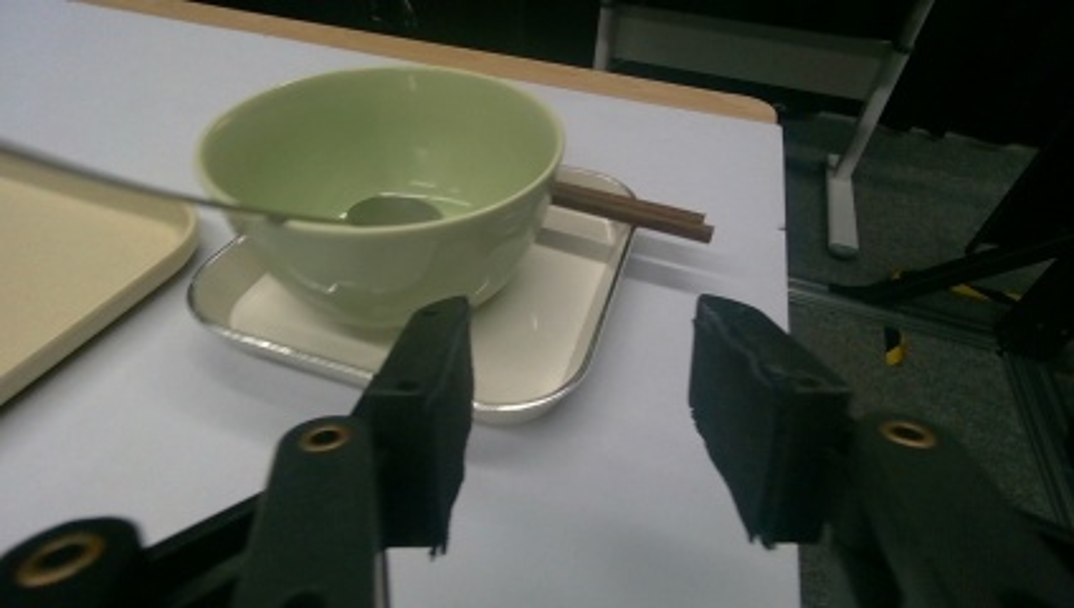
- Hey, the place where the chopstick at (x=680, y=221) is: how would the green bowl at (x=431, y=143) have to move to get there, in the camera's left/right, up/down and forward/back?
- 4.2 inches right, 1.5 inches down, 0.5 inches back
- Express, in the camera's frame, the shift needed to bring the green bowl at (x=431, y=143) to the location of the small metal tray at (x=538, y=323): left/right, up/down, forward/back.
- 1.9 inches right, 3.1 inches down, 1.0 inches back
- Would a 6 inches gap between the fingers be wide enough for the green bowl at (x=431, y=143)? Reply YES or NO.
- YES
